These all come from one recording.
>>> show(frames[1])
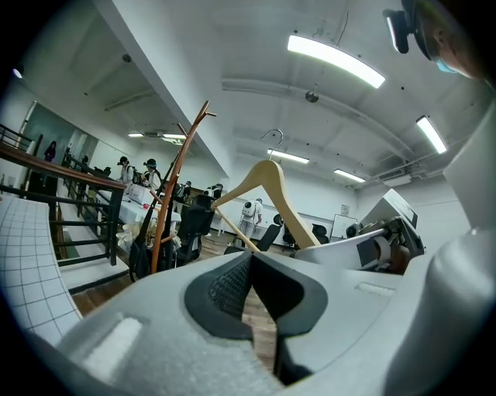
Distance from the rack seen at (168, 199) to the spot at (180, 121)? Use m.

1.63 m

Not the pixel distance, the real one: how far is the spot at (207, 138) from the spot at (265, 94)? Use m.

1.44 m

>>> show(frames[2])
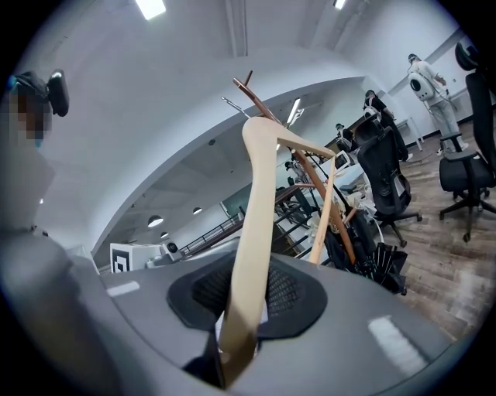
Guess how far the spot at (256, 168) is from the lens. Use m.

0.12 m

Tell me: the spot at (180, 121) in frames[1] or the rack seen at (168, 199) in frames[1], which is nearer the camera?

The rack seen at (168, 199) in frames[1]

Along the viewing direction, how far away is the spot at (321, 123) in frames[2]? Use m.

3.81 m

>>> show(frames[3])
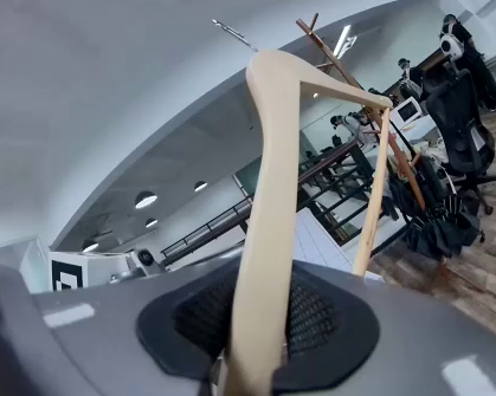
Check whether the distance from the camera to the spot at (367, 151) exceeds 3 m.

No

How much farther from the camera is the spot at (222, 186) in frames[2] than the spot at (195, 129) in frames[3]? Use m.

1.60 m

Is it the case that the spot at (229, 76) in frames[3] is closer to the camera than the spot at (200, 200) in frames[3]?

Yes

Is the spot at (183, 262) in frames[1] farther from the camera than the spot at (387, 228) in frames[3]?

No

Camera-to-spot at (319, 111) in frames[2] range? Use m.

3.49 m

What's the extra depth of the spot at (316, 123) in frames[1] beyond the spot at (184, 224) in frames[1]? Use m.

1.13 m

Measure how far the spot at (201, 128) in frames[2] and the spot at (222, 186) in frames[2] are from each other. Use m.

5.11 m

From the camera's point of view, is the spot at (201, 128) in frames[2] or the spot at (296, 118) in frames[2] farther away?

The spot at (296, 118) in frames[2]

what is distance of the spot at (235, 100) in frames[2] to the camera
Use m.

1.31 m

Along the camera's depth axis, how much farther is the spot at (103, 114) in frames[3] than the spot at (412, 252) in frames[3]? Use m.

0.60 m

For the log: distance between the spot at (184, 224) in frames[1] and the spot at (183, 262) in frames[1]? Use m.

0.45 m

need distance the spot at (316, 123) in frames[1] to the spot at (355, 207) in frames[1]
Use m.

3.98 m

